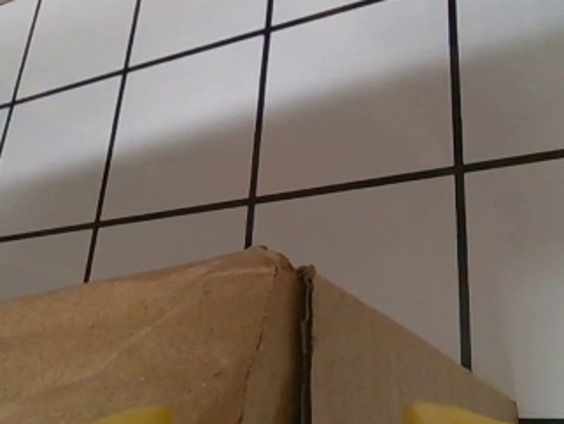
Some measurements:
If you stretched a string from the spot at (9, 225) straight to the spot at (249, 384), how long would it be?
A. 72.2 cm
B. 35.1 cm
B
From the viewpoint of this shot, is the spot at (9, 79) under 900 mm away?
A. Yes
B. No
A
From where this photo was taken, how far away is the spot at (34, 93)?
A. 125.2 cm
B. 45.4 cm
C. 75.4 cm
B
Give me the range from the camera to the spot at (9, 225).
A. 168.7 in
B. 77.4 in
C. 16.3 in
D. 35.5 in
C
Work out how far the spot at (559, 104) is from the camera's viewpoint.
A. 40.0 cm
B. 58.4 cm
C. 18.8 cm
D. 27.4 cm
D
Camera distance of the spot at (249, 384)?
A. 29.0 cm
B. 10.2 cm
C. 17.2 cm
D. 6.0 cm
B
